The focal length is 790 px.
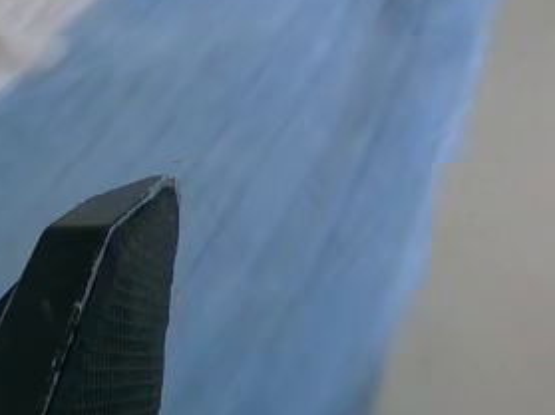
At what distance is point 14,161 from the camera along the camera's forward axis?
0.171 meters

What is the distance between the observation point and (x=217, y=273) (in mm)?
145

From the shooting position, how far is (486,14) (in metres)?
0.192

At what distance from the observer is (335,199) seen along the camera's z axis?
0.154 m

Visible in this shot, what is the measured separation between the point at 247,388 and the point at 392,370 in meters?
0.024

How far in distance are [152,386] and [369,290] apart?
0.192ft

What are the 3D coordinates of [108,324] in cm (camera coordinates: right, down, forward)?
(-1.6, 1.1, 7.5)

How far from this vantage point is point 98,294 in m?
0.073

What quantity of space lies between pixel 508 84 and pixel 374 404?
8.5 cm

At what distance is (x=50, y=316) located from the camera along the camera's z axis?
0.227 ft

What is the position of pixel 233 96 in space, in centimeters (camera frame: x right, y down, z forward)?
(-1.0, -2.5, 17.7)

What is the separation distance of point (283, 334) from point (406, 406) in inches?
0.92

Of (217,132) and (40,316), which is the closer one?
(40,316)

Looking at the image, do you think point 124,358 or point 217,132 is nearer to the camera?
point 124,358

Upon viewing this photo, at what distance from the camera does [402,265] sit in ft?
0.472

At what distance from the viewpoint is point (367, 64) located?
18.1cm

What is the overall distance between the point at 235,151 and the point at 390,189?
1.33 inches

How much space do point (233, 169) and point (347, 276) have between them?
3.5cm

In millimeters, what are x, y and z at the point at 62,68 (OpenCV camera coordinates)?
(-52, -34, 191)

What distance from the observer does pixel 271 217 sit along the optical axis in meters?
0.153
